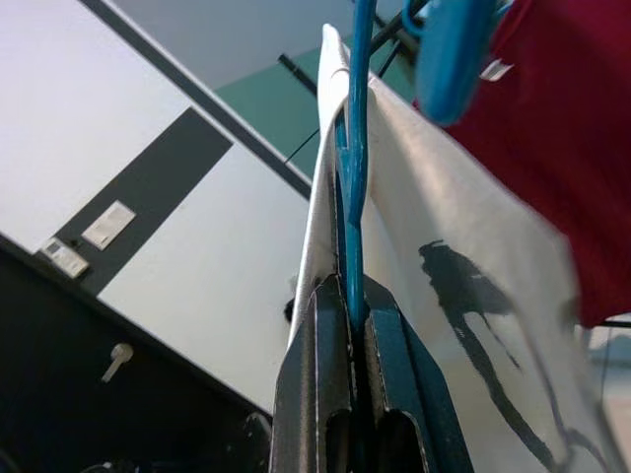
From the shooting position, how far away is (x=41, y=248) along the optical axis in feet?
3.683

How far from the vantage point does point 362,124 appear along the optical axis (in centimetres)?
9.3

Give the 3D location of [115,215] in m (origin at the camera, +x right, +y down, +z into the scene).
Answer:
(-0.602, -0.042, 1.216)

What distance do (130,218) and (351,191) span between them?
4.188 ft

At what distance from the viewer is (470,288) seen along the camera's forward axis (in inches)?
7.48

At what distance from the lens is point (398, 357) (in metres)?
0.073

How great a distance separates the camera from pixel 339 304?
0.083 m

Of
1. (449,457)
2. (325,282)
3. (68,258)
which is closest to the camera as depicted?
(449,457)

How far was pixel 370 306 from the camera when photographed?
0.274 feet

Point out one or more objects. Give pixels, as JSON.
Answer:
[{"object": "blue hanger", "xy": [350, 159]}]

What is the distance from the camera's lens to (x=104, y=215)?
1203 millimetres

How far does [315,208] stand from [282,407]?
0.054 m

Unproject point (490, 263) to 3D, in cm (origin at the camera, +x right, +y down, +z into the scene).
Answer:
(8.7, 1.7, 19.7)

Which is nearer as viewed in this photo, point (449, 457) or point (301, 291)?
point (449, 457)

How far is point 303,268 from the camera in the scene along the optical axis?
0.335 feet

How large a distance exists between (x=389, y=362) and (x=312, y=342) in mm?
15

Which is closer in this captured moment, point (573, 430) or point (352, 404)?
point (352, 404)
